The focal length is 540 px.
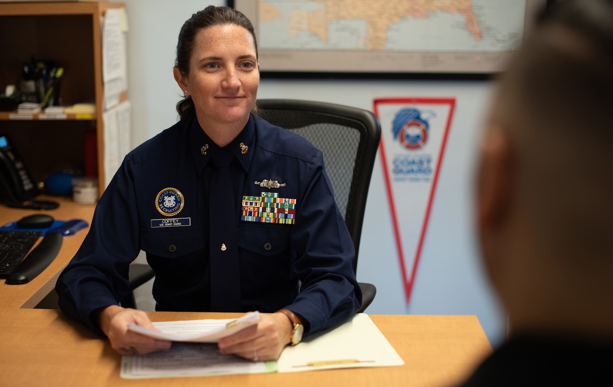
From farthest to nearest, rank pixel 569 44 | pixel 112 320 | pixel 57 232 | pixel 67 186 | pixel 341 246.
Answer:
pixel 67 186, pixel 57 232, pixel 341 246, pixel 112 320, pixel 569 44

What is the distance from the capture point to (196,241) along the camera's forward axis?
4.49 feet

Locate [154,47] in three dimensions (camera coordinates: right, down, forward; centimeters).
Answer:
(-65, -62, 231)

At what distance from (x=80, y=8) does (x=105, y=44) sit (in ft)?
0.48

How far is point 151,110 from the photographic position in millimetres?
2365

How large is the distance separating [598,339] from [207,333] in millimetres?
740

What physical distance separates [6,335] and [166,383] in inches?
15.8

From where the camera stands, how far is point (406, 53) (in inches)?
91.2

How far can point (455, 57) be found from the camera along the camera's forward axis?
233 centimetres

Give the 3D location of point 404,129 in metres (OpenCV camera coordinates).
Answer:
(0.44, -0.28, 2.41)

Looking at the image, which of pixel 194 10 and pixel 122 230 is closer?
pixel 122 230

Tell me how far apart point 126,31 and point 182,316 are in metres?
1.50

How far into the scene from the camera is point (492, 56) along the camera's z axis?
91.7 inches

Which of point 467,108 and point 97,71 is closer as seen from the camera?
point 97,71

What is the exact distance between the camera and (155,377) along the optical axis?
3.17ft

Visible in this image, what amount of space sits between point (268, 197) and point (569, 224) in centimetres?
107

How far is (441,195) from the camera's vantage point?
2471 mm

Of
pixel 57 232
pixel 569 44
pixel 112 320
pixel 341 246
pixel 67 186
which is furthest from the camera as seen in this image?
pixel 67 186

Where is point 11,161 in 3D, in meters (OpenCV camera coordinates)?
(-1.17, -0.13, 2.16)

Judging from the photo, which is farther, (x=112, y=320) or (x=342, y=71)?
(x=342, y=71)

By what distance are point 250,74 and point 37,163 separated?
143 cm

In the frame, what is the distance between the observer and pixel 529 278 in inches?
14.4

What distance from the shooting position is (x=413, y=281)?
2.55m
